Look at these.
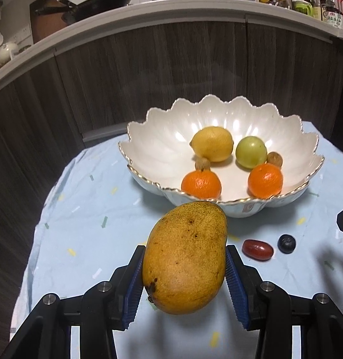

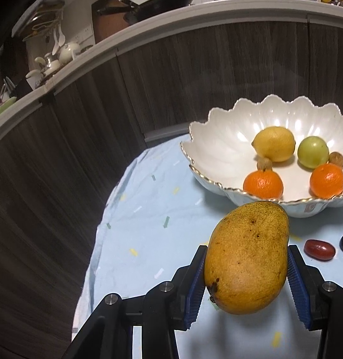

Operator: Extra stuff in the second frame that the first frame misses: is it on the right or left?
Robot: Left
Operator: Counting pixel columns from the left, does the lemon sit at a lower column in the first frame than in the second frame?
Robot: Yes
